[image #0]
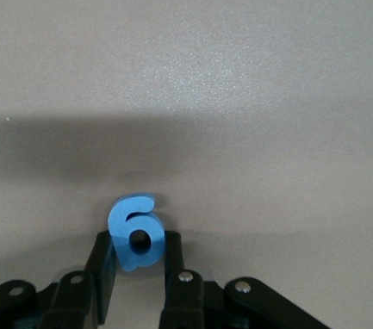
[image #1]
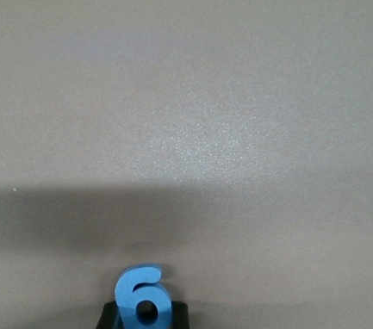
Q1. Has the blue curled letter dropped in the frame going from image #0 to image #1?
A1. yes

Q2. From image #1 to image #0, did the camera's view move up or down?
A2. down

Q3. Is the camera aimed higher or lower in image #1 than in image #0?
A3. higher

